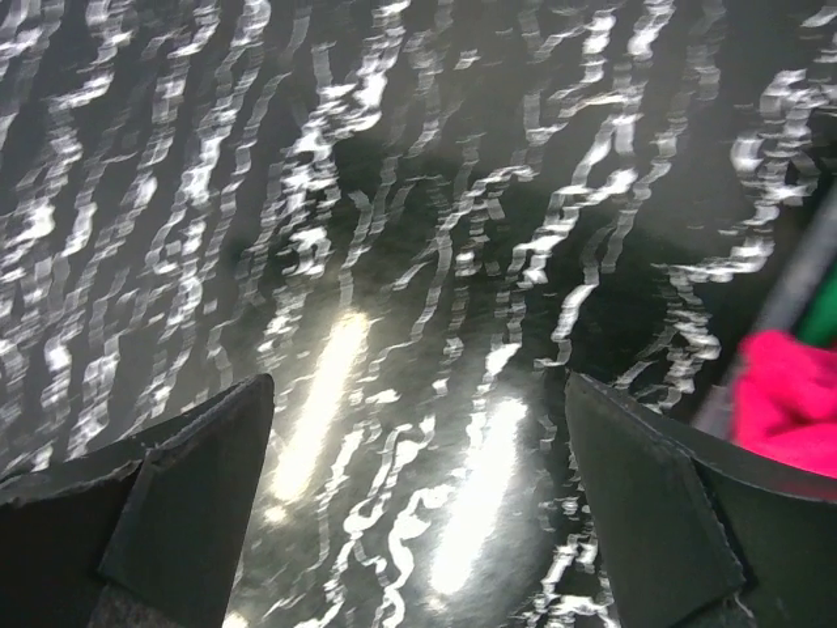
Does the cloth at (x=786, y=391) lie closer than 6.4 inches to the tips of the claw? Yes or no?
No.
